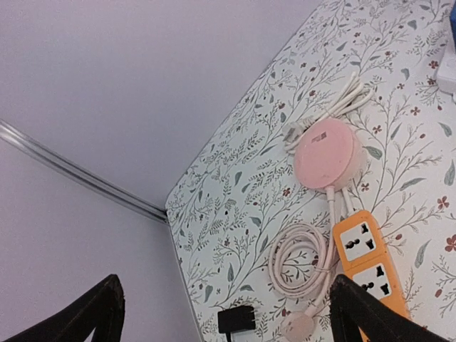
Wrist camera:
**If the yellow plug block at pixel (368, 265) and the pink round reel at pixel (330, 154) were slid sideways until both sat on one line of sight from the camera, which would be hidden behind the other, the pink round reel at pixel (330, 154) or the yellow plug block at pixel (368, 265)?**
the pink round reel

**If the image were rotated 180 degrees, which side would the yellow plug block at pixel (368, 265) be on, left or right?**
left

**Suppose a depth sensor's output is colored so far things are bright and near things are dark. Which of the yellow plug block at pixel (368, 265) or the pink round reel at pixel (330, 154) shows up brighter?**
the pink round reel

